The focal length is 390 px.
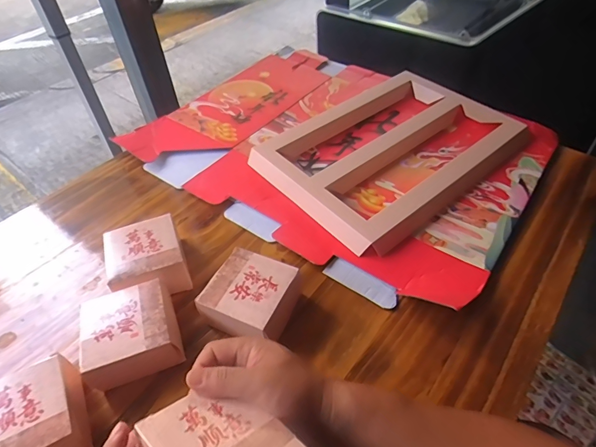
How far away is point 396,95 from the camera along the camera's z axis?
2.619 ft

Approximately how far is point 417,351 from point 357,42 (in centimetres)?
145.6

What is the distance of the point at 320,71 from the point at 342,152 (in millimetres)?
304

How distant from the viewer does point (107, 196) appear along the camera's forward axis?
2.091 feet

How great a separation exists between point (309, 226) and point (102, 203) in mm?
332

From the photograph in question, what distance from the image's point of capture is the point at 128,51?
1.040 meters

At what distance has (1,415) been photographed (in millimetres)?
360

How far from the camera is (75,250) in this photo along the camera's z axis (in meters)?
0.561

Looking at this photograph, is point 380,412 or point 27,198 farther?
point 27,198

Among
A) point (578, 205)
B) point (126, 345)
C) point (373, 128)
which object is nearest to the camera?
point (126, 345)

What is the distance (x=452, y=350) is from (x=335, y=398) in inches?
7.34

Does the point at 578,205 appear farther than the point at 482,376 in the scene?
Yes

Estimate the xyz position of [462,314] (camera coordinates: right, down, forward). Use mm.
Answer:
(196, 108, 458)

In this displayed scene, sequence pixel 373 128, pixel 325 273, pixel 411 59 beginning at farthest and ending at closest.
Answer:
pixel 411 59 → pixel 373 128 → pixel 325 273

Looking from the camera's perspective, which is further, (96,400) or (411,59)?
(411,59)

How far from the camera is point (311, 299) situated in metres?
0.486

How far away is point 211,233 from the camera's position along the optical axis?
568 millimetres

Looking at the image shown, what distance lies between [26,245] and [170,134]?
11.27 inches

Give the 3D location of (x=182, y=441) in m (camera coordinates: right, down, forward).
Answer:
(-0.081, 0.154, 0.280)

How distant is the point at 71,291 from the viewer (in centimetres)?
51.4

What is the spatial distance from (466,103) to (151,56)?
807 millimetres

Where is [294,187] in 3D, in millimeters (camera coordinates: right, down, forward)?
(-4, -54, 588)

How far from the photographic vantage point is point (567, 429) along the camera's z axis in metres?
1.041
